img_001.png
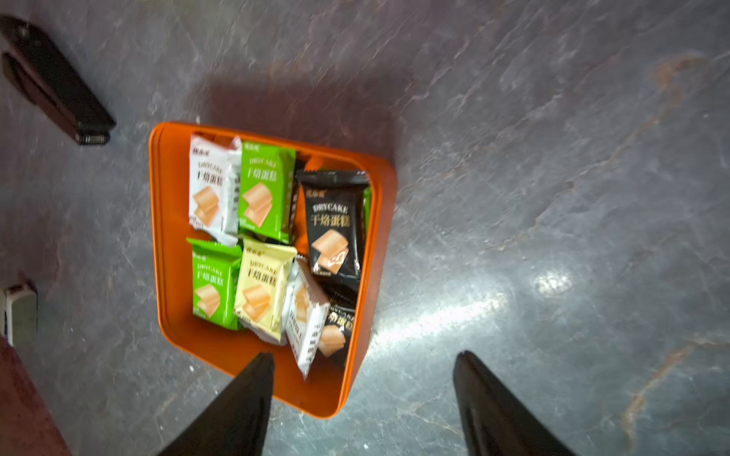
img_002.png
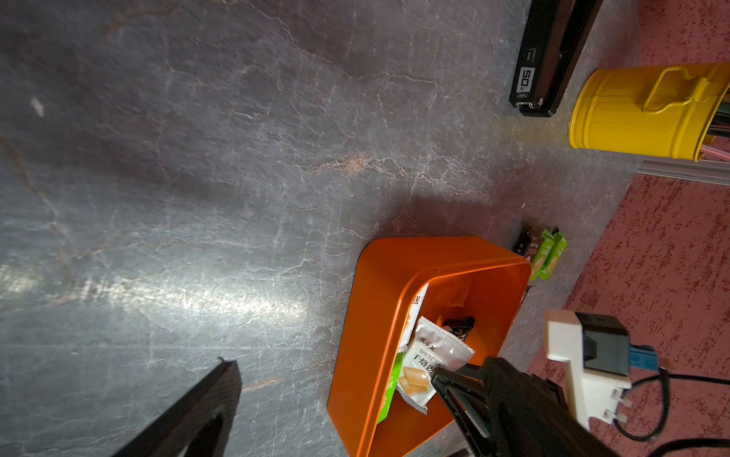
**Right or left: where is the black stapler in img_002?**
Right

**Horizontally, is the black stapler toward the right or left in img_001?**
Left

